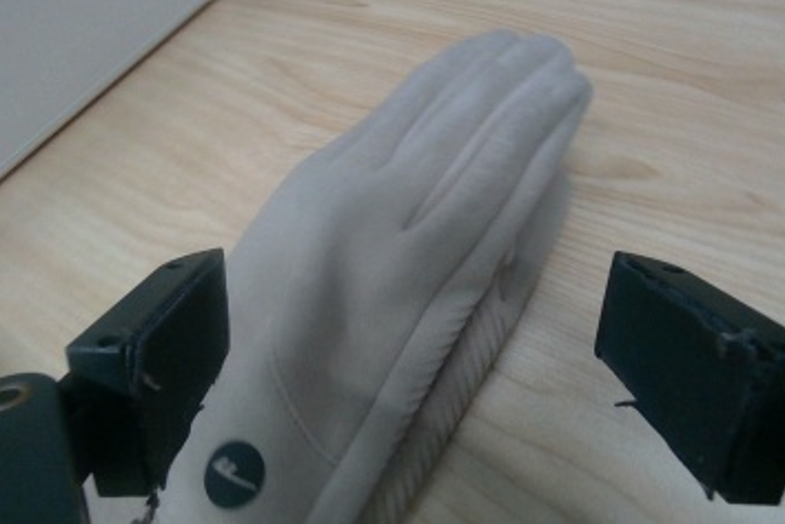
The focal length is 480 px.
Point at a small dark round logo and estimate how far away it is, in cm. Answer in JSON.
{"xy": [233, 480], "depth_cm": 9.3}
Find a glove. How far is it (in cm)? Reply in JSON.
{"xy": [386, 252], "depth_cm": 13.3}
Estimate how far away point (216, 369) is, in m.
0.093
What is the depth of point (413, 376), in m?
0.129
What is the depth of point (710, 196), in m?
0.169
